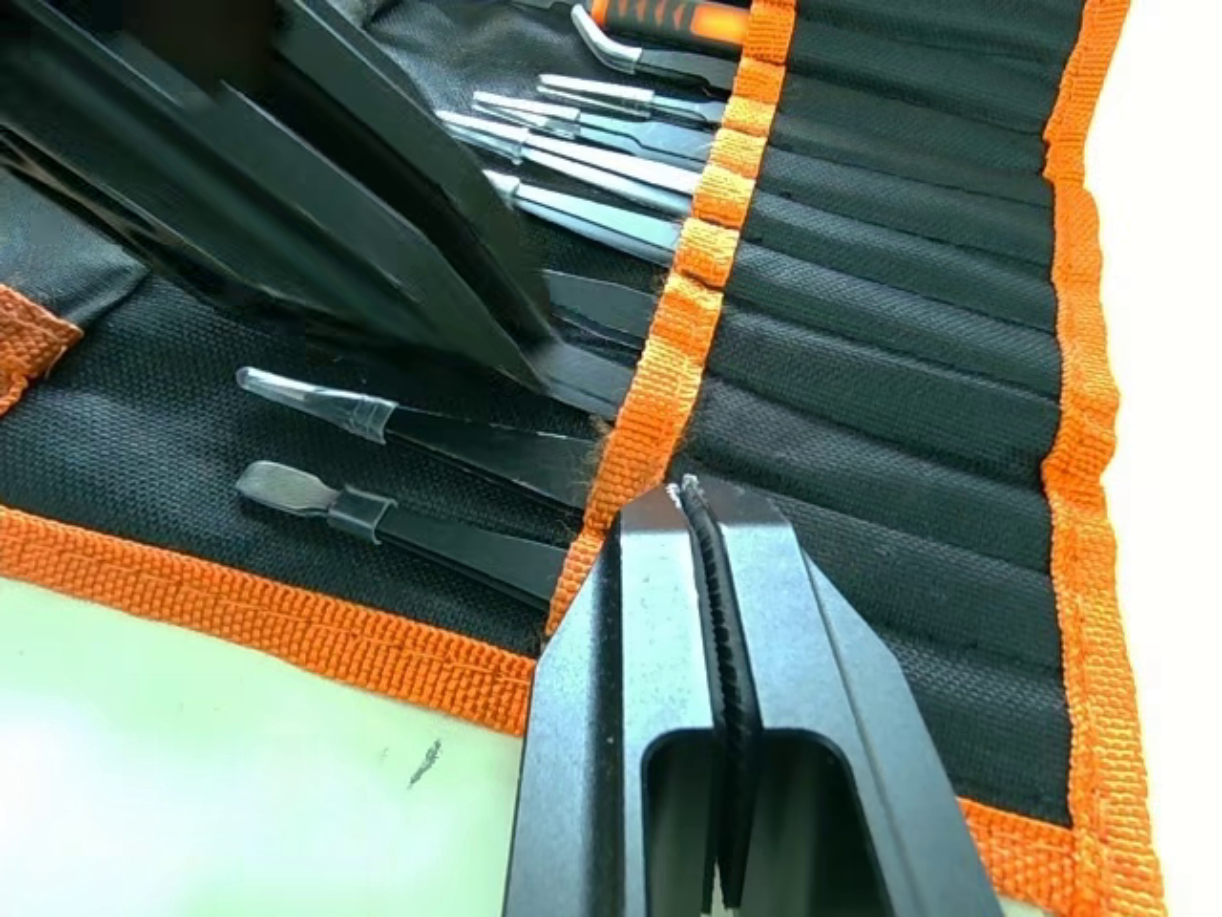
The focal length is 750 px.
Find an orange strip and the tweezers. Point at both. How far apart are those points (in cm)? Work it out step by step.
Orange strip: pixel (35, 339), depth ≈ 11.6 cm
Tweezers: pixel (520, 568), depth ≈ 10.3 cm
Offset across the image ≈ 8.5 cm
Depth offset = 11.6 − 10.3 = 1.3 cm
Total distance = √(offset across the image² + depth offset²) = √(8.5² + 1.3²) = 8.6 cm
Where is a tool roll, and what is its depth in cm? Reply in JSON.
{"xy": [871, 352], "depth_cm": 12.3}
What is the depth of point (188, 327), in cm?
12.0
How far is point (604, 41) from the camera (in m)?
0.16
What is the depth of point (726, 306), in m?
0.13
